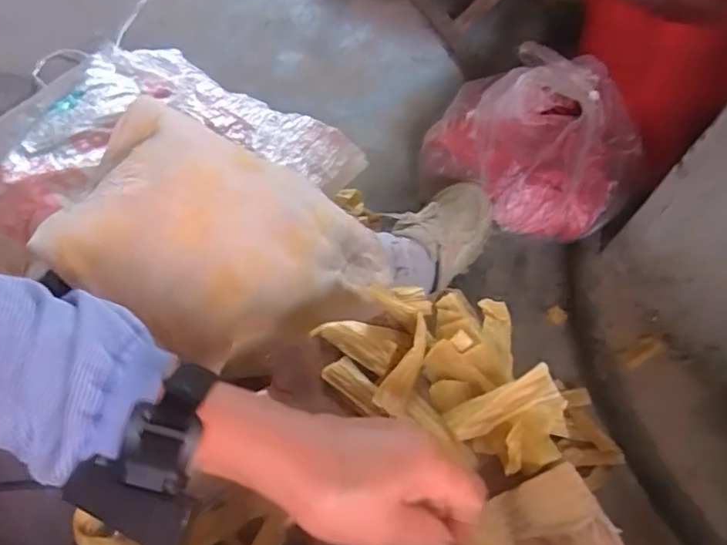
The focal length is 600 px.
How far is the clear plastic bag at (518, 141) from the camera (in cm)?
85.3
